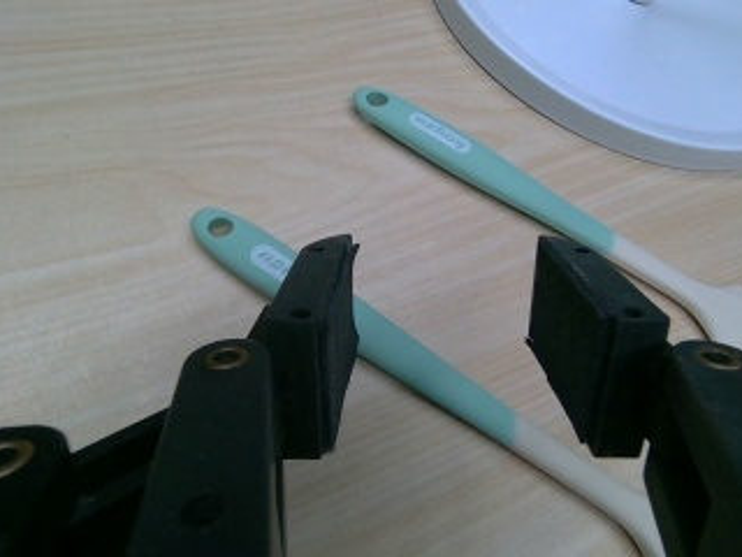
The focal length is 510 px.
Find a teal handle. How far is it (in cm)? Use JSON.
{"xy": [444, 145], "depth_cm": 17.7}
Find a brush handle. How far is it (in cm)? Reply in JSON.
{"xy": [246, 249], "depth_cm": 14.3}
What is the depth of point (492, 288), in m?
0.162
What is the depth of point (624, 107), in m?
0.205
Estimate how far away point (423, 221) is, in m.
0.168
